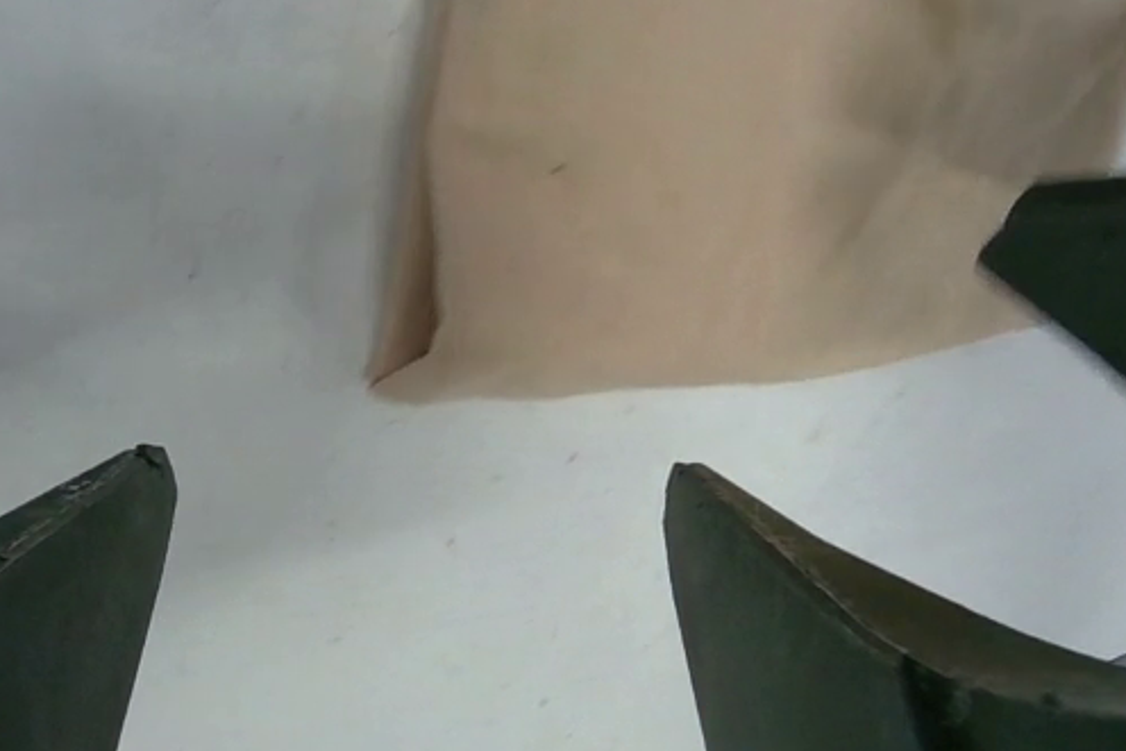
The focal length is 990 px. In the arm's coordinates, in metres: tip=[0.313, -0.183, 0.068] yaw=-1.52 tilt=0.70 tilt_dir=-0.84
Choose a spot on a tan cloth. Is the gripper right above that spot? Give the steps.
Tan cloth: at (795, 10)
Spot straight below the gripper: (258, 340)
Gap right in the image ~ 0.140 m
Gap up in the image ~ 0.053 m
Image right, in the arm's axes = (cos(yaw), sin(yaw)) = (cos(-1.52), sin(-1.52)) = (0.051, -0.999)
Image up, in the arm's axes = (-sin(yaw), cos(yaw)) = (0.999, 0.051)
Move = gap right * image right + gap up * image up = 0.140 * (0.051, -0.999) + 0.053 * (0.999, 0.051) = (0.060, -0.137) m
Target = tip + move = (0.313, -0.183) + (0.060, -0.137) = (0.373, -0.320) m
Length of the move = sqrt(0.060**2 + (-0.137)**2) = 0.150 m
Lined up (within 0.02 m)? 0.150 >= 0.02, so no
